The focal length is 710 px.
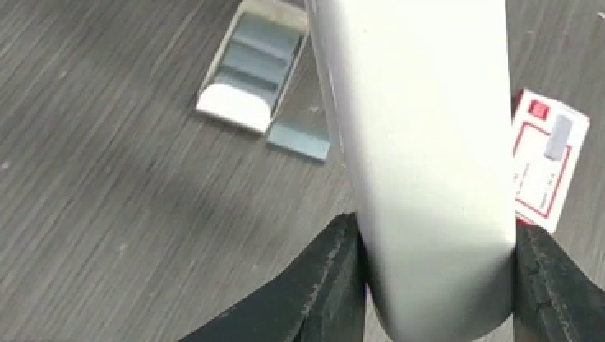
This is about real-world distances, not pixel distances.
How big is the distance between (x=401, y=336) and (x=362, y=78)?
0.170ft

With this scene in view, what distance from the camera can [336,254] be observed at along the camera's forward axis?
0.397ft

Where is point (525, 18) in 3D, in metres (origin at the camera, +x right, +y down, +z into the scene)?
(0.120, -0.083, 0.370)

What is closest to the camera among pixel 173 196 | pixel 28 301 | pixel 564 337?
pixel 564 337

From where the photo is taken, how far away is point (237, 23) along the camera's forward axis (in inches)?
12.70

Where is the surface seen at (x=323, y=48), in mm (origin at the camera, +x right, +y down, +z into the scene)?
(3, -18, 108)

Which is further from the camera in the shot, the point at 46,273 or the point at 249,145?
the point at 249,145

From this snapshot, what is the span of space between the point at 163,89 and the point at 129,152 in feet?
0.105

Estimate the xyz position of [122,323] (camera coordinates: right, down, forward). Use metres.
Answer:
(-0.063, 0.054, 0.274)

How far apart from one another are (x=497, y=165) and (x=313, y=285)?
36 millimetres

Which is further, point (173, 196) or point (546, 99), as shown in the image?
point (546, 99)

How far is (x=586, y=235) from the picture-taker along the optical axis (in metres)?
0.321

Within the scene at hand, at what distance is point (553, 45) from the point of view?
1.201 feet

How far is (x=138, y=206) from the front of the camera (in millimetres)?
293

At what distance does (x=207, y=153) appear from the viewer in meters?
0.307

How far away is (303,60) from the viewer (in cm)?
33.4

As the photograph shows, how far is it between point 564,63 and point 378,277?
0.279m

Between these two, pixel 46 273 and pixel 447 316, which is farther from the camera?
pixel 46 273

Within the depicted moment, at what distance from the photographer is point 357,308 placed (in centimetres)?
12.8

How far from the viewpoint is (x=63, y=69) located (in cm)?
31.2

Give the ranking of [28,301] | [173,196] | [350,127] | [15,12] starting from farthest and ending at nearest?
1. [15,12]
2. [173,196]
3. [28,301]
4. [350,127]

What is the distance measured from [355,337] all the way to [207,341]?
0.049 meters

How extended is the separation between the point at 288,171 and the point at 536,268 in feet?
0.679
